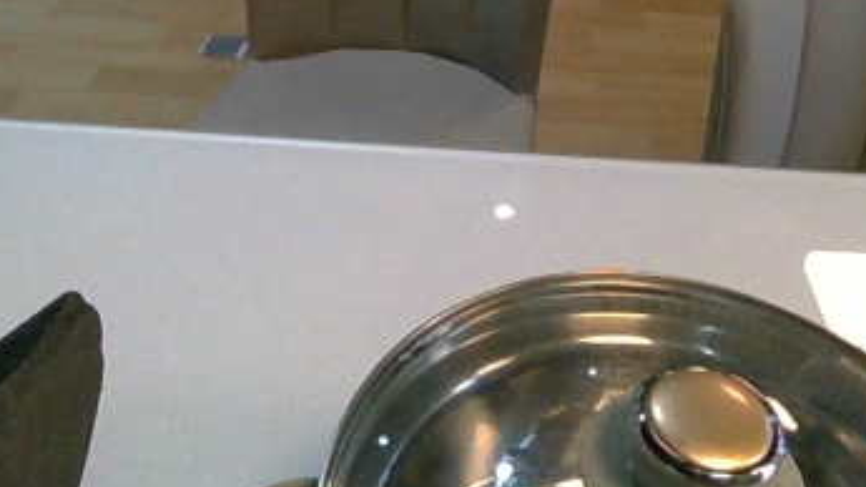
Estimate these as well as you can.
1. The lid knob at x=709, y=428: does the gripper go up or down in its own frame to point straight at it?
down
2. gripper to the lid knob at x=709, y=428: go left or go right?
right
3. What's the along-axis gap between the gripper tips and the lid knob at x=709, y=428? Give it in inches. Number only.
5.4
